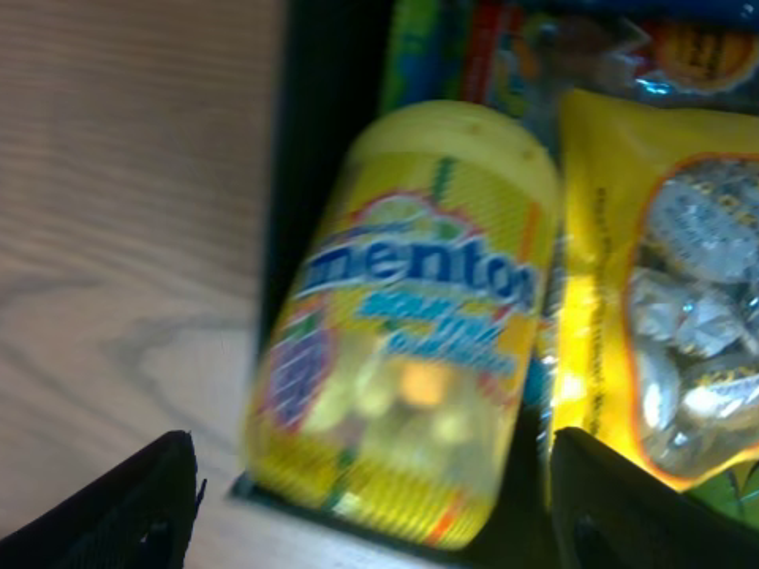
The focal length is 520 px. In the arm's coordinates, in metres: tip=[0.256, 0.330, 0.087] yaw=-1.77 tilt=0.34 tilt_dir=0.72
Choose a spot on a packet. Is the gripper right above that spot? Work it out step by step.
Packet: pixel (717, 350)
Spot straight below the gripper: (365, 470)
Offset right in the image ~ 0.068 m
Offset up in the image ~ 0.016 m
Image right, in the arm's axes = (cos(yaw), sin(yaw)) = (cos(-1.77), sin(-1.77)) = (-0.198, -0.980)
Image up, in the arm's axes = (-sin(yaw), cos(yaw)) = (0.980, -0.198)
Move = offset right * image right + offset up * image up = 0.068 * (-0.198, -0.980) + 0.016 * (0.980, -0.198) = (0.002, -0.070) m
Target = tip + move = (0.256, 0.330) + (0.002, -0.070) = (0.258, 0.260) m
Length of the move = sqrt(0.002**2 + (-0.070)**2) = 0.070 m
Lined up (within 0.02 m)? 0.070 >= 0.02, so no
